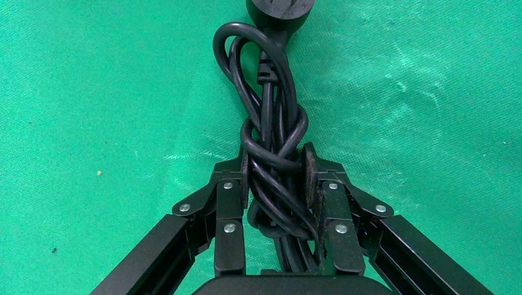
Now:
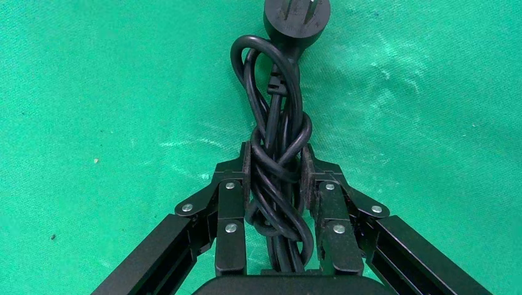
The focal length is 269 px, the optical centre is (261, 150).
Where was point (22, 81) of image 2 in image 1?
out of view
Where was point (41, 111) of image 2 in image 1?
out of view
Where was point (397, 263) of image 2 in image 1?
on the gripper
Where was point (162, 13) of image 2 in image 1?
out of view
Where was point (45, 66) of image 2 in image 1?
out of view
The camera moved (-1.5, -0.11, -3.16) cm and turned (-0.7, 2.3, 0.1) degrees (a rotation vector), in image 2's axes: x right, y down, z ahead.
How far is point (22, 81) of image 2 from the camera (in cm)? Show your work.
Match in image 1: out of view, so can't triangulate
Depth by eye: about 16.6 cm
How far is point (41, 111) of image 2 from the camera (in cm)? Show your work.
Match in image 1: out of view, so can't triangulate
Depth by eye: about 16.8 cm
